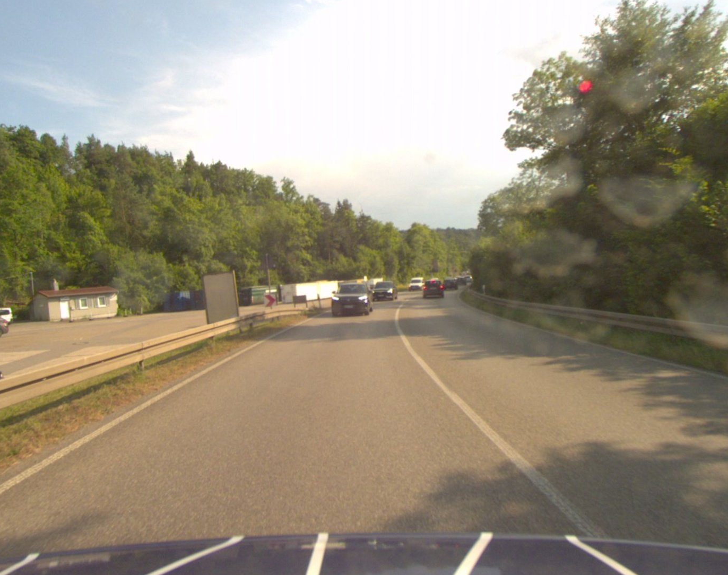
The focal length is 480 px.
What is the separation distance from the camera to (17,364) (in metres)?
18.0

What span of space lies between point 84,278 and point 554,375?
6980cm

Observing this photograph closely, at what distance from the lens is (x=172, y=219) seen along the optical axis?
75.4 m

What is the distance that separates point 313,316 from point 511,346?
1350 cm

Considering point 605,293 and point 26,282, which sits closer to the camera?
point 605,293

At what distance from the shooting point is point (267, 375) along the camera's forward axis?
9.03 metres

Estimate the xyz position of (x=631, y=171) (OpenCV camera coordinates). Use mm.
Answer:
(9386, -4109, 18246)

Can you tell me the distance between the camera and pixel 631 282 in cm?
1357

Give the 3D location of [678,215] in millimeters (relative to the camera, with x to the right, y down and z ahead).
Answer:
(7966, -1838, 13209)

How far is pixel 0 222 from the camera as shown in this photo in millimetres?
60481

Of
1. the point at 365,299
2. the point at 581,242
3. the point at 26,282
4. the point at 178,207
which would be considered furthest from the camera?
the point at 178,207

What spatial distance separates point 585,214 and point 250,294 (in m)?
54.4

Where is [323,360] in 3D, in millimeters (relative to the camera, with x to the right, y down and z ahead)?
(-969, 1629, 10608)

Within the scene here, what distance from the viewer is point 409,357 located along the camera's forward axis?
10818 millimetres

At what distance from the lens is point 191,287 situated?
6923 cm

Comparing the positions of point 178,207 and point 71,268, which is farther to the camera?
point 178,207

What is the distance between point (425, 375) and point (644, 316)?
716 centimetres

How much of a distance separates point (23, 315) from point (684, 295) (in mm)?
65771

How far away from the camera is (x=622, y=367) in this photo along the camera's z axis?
930 cm

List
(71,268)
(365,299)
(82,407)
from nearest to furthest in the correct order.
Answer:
(82,407)
(365,299)
(71,268)

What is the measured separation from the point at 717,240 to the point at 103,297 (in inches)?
2443

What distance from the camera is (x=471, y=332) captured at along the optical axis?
51.2 feet

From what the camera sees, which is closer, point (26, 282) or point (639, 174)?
point (639, 174)
